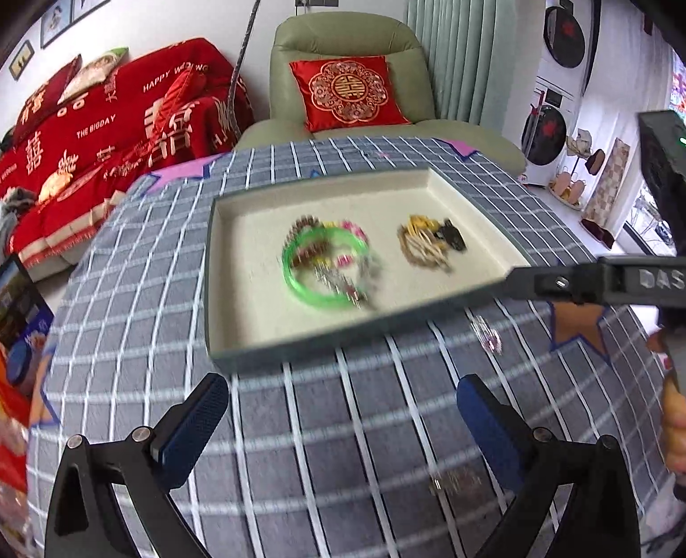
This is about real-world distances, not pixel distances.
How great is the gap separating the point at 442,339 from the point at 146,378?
9.43 inches

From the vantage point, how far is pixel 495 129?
0.94 metres

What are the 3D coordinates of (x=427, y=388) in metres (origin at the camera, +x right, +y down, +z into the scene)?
(0.059, 0.075, 0.175)

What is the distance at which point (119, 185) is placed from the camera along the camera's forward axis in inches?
28.35

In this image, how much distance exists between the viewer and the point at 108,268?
254 millimetres

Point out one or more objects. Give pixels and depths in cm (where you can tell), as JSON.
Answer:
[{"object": "tiny pink-clear trinket", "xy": [486, 337]}, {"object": "red-covered sofa", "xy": [116, 125]}, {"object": "green armchair", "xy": [348, 45]}, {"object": "green bangle", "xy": [290, 279]}, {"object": "grey-rimmed tray", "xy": [295, 346], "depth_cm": 16.9}]

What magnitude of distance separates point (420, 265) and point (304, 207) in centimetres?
15.4

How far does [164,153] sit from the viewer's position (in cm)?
70.0

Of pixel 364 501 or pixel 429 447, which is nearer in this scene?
pixel 364 501

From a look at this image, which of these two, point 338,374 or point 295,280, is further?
point 295,280

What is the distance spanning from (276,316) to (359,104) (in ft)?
3.25

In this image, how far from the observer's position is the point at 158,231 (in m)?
0.30

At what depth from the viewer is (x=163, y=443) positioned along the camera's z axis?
0.183 feet

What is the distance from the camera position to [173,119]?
649 millimetres

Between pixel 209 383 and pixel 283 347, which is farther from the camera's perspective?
pixel 283 347

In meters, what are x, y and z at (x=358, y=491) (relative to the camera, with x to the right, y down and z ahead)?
(0.009, 0.125, 0.127)

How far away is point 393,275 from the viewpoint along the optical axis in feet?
0.80

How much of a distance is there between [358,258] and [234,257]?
0.400 ft
